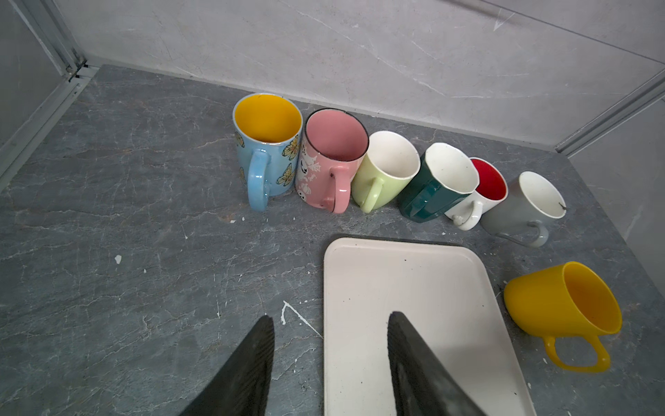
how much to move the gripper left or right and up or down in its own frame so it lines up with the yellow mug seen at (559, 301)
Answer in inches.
It's 11.5in right and 6.1in down in the gripper's frame.
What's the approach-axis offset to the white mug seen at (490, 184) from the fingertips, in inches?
Approx. 12.3in.
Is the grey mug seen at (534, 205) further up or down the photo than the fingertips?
In the photo, the grey mug seen at (534, 205) appears further up.
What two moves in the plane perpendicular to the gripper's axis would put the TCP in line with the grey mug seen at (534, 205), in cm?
In the gripper's frame, pointing the fingers straight at the grey mug seen at (534, 205) calls for a shift of 30.9cm right and 8.1cm down.
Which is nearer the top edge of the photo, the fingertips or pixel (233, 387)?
The fingertips are closer to the top edge than pixel (233, 387).
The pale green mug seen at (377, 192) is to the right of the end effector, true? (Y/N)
Y
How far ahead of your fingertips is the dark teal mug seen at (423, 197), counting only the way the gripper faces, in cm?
24.1cm more.
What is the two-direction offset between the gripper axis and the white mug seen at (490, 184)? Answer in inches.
Aligning the claw with the white mug seen at (490, 184) in the gripper's frame takes 11.2in right and 3.0in down.
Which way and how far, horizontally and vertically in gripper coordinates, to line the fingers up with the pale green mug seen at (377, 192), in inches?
Go 2.4in right and 1.6in down.
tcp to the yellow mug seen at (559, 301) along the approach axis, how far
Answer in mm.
Something like 144mm.
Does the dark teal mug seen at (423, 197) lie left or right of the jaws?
I'd say right.
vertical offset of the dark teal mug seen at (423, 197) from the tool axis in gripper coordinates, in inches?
It's 2.5in down.
